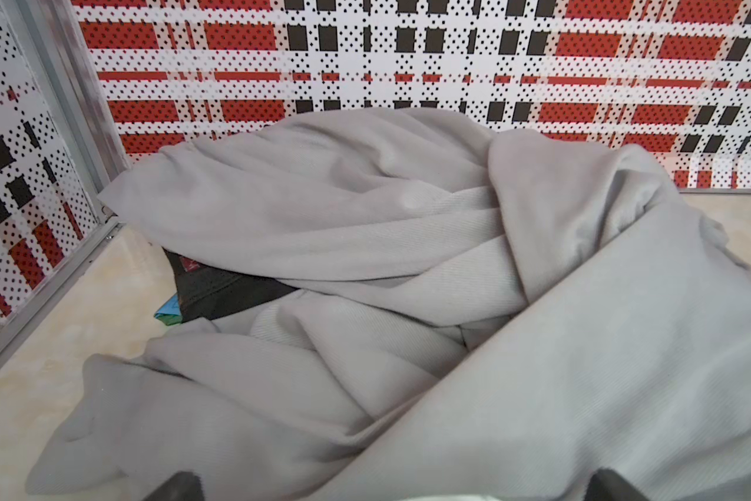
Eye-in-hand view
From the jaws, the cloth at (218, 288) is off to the left as seen in the photo.
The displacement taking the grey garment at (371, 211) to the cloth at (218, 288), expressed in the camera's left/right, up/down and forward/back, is 0.088 metres left, 0.037 metres down and 0.026 metres forward.
